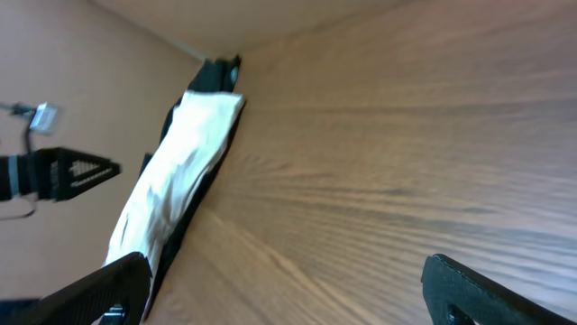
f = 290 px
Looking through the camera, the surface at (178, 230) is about 584 millimetres away.
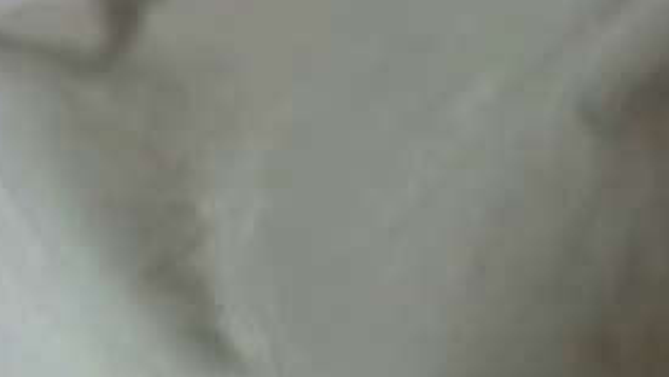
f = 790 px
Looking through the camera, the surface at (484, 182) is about 261 millimetres away.
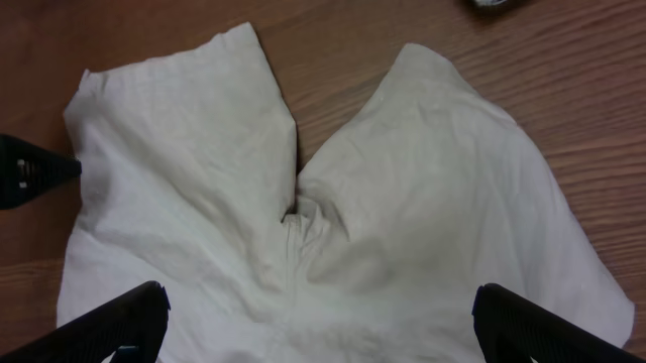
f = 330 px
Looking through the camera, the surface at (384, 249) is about 325 millimetres away.
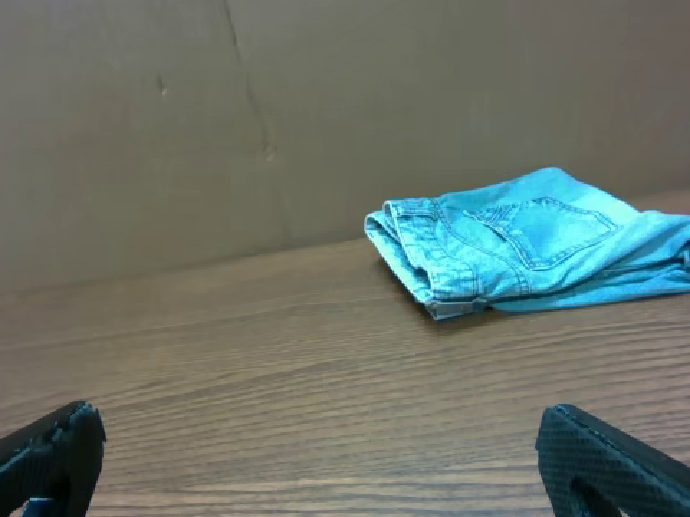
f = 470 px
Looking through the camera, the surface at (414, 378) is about 376 millimetres away.
